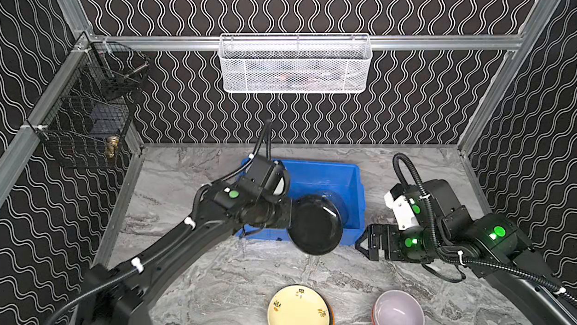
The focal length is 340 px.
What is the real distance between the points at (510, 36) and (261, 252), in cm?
91.2
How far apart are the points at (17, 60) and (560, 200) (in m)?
1.244
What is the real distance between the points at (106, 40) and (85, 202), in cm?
44.4
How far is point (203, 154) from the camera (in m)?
1.200
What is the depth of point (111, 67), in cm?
101.4
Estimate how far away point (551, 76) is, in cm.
86.8
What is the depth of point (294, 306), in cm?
85.6
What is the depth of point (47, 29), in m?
0.809
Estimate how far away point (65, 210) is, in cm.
85.9
